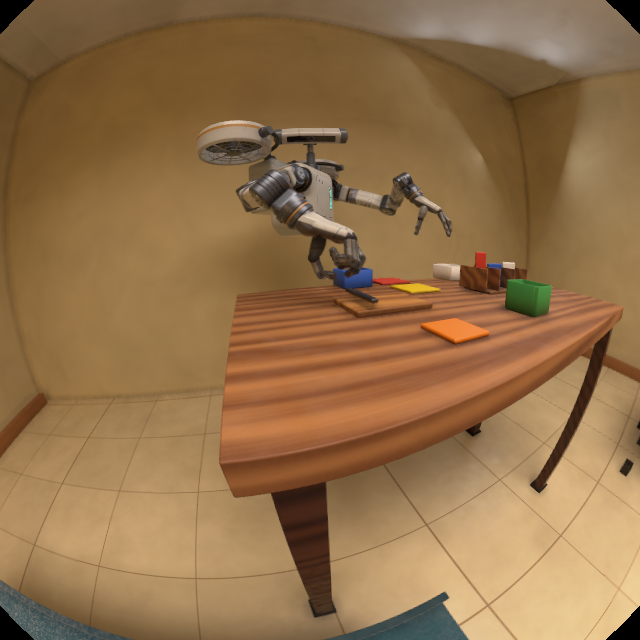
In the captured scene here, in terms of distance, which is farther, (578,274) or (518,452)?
(578,274)

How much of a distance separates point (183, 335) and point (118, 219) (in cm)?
91.3

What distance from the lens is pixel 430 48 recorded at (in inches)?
51.40

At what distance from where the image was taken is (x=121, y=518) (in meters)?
0.621

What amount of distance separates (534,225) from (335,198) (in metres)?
2.665

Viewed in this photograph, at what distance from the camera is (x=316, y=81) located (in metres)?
1.306

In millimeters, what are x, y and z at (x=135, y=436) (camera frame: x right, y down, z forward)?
(-1090, 688, 1146)

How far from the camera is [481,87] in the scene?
1.611 metres

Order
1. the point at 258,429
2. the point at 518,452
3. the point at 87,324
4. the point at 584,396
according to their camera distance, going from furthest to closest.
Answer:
the point at 87,324 → the point at 518,452 → the point at 584,396 → the point at 258,429

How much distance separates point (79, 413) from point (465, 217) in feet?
11.648

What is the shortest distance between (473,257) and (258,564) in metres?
2.623

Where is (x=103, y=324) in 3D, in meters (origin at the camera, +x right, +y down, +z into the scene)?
(-1.509, 0.031, 1.359)

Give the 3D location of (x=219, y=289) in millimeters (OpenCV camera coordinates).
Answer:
(-641, -194, 1556)

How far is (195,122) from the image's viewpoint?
1196mm

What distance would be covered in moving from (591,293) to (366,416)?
306.3 centimetres

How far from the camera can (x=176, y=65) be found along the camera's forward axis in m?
0.981

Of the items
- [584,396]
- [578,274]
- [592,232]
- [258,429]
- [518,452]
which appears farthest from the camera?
[578,274]

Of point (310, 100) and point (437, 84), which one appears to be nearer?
point (310, 100)

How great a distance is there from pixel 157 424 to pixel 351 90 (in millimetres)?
2667

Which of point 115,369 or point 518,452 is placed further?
point 115,369

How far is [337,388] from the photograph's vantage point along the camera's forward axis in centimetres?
21.7

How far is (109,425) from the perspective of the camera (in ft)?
3.908

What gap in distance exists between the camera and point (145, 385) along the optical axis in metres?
1.556
